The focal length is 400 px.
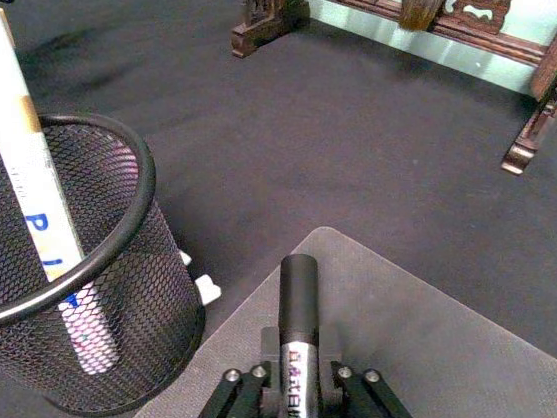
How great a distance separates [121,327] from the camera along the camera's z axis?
0.438ft

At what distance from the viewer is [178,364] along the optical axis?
176 mm

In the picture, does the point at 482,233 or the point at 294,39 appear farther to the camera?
the point at 294,39

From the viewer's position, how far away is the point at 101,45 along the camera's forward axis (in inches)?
15.27

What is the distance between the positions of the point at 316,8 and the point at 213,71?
141mm

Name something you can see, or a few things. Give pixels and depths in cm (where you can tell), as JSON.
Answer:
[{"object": "white marker", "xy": [22, 169], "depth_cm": 13.8}, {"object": "pen holder", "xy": [132, 225], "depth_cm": 11.3}, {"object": "black water-based marker", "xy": [299, 308]}]

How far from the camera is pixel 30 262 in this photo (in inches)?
6.99

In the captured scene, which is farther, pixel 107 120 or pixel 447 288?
pixel 447 288

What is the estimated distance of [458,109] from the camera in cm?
30.6

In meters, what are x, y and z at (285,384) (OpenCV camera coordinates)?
(0.003, 0.066, 0.146)

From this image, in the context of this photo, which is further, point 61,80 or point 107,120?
point 61,80

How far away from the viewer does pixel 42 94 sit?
335 mm

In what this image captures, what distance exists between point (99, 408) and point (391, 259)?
0.520 feet

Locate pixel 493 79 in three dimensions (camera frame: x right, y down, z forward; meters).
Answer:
(0.181, -0.109, 0.330)

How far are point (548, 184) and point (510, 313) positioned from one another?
0.11 meters

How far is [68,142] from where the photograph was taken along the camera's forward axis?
154 mm

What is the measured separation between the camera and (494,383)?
172mm

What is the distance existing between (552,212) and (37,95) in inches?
15.57
